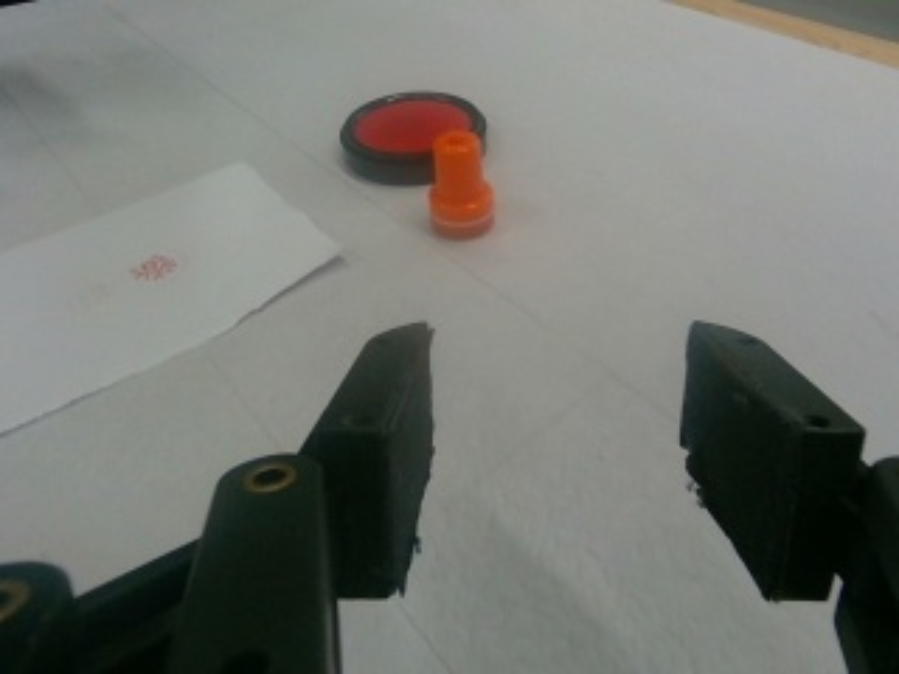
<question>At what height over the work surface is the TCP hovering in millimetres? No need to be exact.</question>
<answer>65 mm</answer>
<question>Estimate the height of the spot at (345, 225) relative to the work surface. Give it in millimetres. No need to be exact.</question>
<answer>0 mm</answer>
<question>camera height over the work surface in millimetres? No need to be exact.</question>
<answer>150 mm</answer>
